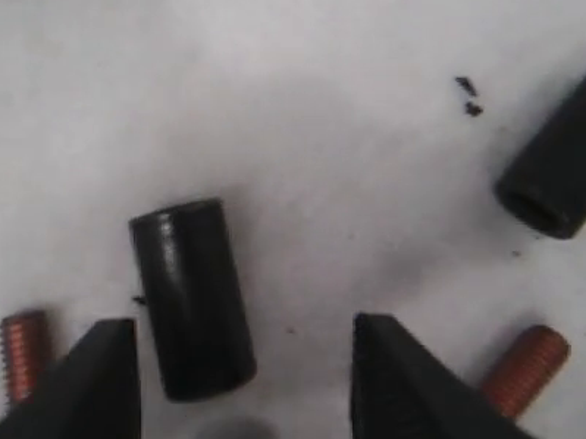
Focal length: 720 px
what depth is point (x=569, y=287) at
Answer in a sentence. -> The z-distance from the camera to point (x=569, y=287) is 165 mm.
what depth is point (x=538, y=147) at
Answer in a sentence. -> The z-distance from the camera to point (x=538, y=147) is 149 mm.
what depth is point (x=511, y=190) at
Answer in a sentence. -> The z-distance from the camera to point (x=511, y=190) is 148 mm.
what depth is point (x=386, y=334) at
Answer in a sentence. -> The z-distance from the camera to point (x=386, y=334) is 108 mm.
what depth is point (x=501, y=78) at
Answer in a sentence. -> The z-distance from the camera to point (x=501, y=78) is 159 mm.
